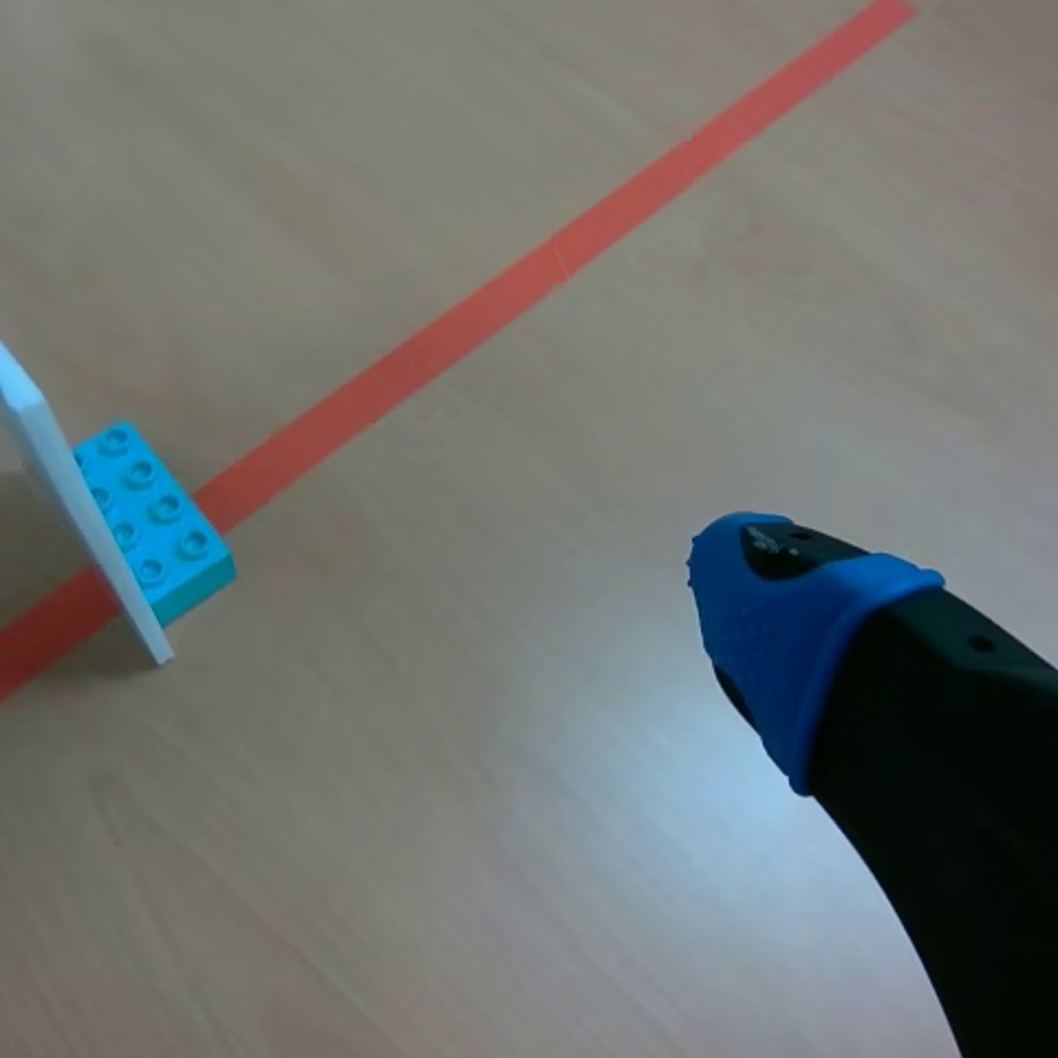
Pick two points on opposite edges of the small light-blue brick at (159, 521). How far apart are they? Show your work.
Physical size ≈ 6.7 cm
Opposite edges: (110, 428), (201, 601)
Apparent size = √((201 - 110)² + (601 - 428)²) = 195 px
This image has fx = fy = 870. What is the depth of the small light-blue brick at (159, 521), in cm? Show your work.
Depth = focal length × physical size / apparent size = 870 × 6.7 / 195 = 29.9 cm
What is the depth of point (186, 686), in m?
0.275
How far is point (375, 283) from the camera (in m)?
0.349
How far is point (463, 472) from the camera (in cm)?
31.1
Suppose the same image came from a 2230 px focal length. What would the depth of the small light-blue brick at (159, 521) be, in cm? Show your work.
Depth = focal length × physical size / apparent size = 2230 × 6.7 / 195 = 76.6 cm
